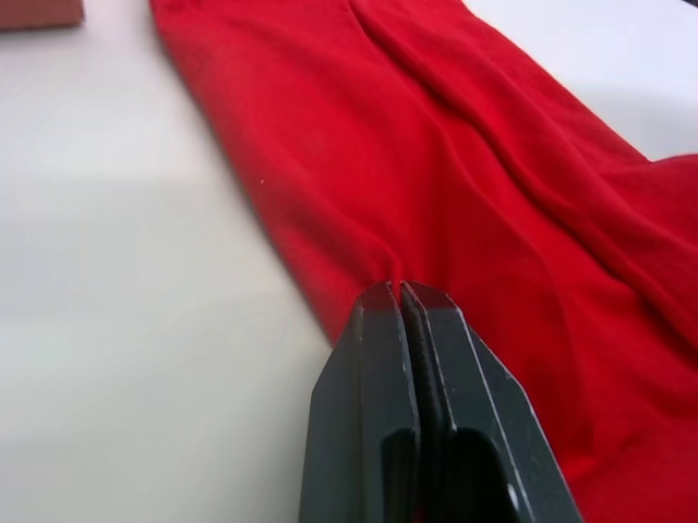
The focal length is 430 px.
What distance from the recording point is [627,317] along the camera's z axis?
0.374 feet

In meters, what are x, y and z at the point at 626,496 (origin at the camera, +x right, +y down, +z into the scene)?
(0.052, 0.044, 0.078)

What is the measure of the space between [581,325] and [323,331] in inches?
2.49

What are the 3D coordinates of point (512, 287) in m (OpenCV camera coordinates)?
(0.039, 0.006, 0.102)

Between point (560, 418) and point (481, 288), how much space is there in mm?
32

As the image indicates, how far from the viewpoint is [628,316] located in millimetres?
114

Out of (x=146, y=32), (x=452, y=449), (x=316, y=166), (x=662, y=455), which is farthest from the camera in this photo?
(x=146, y=32)

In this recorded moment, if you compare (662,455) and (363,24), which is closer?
(662,455)

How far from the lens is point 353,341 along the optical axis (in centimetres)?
6.9

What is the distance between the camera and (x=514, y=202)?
5.20 inches

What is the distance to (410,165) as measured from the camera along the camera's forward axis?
13.0cm

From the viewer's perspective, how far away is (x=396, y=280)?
9.7cm

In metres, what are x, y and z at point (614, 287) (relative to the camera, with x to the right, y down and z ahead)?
(0.074, 0.007, 0.118)

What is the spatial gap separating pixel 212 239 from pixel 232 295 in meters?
0.02

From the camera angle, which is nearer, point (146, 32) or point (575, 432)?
point (575, 432)

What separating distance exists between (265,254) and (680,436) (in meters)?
0.10

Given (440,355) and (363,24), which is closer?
(440,355)

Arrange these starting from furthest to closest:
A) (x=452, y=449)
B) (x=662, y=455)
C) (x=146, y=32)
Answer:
(x=146, y=32)
(x=662, y=455)
(x=452, y=449)

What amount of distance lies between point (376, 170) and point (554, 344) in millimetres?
65

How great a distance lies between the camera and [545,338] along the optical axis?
95 mm

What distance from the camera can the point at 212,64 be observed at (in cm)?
13.4

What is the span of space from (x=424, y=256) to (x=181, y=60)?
0.10 m

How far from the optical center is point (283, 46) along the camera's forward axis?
0.485ft
